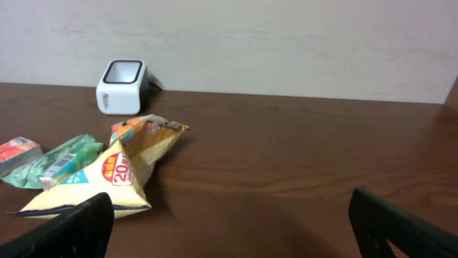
Of the teal packet near x=23, y=178 and the yellow snack bag near x=145, y=135, which do my fingertips lie closer to? Answer: The yellow snack bag sits closer.
